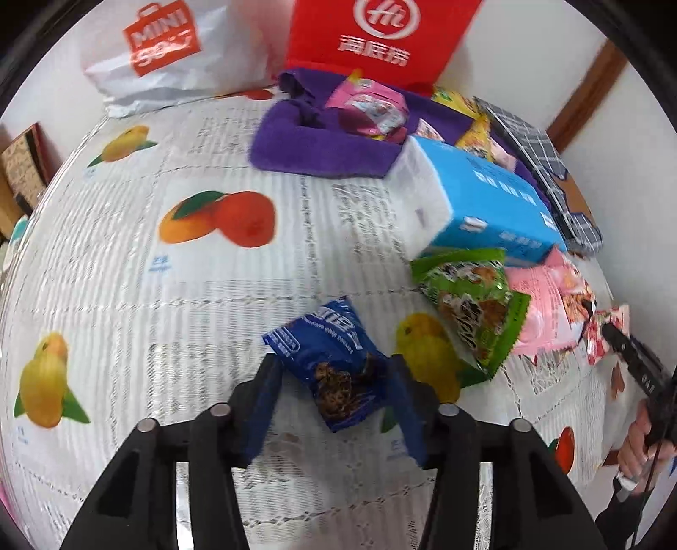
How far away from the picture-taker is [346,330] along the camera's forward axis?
0.392 ft

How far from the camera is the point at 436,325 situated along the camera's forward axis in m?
0.157

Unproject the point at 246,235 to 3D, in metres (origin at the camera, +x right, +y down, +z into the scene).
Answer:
(-0.055, -0.037, 0.155)

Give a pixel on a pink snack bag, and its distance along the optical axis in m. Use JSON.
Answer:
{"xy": [546, 305], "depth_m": 0.128}

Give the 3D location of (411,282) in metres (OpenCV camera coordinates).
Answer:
(0.052, -0.008, 0.168)

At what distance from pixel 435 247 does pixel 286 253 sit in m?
0.094

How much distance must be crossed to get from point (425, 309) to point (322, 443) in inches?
4.05

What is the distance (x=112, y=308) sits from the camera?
0.113 m

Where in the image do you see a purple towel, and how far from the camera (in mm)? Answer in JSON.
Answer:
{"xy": [313, 144], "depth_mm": 172}

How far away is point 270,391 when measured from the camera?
0.090 metres

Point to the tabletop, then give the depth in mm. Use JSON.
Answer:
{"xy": [169, 296], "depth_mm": 127}

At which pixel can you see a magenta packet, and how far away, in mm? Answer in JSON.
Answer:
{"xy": [368, 110], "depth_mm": 172}

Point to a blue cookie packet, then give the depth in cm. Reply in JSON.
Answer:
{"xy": [332, 368], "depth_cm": 11.0}

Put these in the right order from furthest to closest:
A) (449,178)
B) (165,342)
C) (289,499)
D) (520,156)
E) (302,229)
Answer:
(520,156) > (302,229) > (449,178) > (165,342) > (289,499)

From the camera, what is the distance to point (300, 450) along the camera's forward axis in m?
0.105

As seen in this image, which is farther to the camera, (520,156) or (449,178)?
(520,156)

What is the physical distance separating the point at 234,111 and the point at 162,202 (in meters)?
0.160

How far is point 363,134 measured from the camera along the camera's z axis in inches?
7.90

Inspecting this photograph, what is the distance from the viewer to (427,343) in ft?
0.492

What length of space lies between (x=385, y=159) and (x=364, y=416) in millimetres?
186

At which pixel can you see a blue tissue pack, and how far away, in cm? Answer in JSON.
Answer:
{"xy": [478, 203], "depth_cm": 13.7}

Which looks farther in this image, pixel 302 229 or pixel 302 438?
pixel 302 229

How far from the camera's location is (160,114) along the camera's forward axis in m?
0.205
